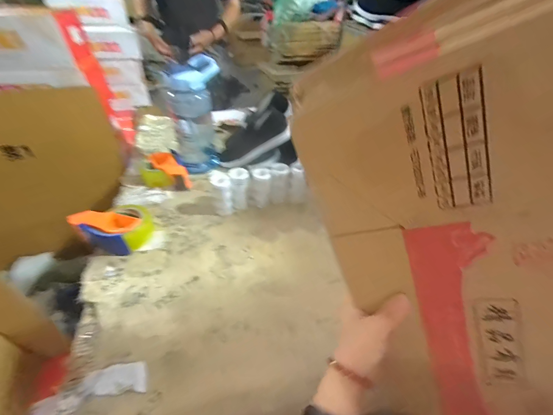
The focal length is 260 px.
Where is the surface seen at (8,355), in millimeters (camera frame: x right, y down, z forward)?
(-402, 222, 387)

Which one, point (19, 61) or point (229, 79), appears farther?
point (229, 79)

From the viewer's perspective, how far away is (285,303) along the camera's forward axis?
486 mm

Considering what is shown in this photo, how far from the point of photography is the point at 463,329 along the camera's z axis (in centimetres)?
26.5

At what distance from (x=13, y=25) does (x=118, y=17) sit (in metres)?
1.017

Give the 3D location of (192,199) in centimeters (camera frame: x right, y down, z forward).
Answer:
(-22.5, -2.1, 68.8)

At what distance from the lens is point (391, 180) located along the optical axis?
0.208 metres

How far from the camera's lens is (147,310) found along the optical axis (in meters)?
0.461

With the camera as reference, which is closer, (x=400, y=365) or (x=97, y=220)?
(x=400, y=365)

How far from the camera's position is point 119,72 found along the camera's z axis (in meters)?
1.240

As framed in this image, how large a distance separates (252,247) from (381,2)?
107.0 centimetres

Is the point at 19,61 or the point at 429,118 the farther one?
the point at 19,61

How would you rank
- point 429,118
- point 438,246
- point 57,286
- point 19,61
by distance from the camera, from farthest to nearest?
point 57,286 → point 19,61 → point 438,246 → point 429,118

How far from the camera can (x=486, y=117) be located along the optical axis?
0.168 metres

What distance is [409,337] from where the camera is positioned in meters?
0.282

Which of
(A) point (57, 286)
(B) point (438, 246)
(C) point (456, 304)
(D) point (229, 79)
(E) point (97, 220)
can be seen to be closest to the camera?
(B) point (438, 246)

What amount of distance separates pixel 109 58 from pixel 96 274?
1.151 m

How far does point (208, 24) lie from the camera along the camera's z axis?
160.4 cm

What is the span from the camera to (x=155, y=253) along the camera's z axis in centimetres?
55.3

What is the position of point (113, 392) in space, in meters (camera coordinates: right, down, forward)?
(-0.233, 0.263, 0.368)

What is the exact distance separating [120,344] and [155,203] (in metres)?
0.356

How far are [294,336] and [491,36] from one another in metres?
0.459

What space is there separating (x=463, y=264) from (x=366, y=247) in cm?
8.1
